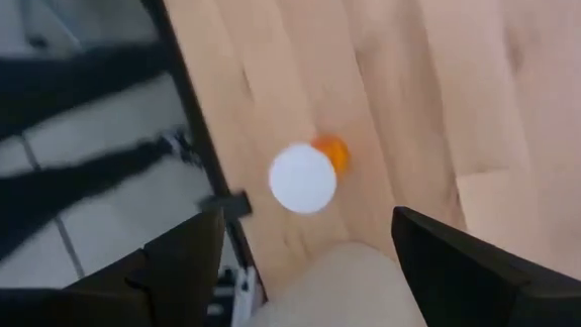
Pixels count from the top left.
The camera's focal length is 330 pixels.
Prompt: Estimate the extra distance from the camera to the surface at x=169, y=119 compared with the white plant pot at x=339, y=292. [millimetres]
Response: 108 mm

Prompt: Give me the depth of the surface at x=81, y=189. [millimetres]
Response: 394 mm

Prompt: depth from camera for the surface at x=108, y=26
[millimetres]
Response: 323 mm

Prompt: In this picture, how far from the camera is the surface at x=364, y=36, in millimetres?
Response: 242 mm

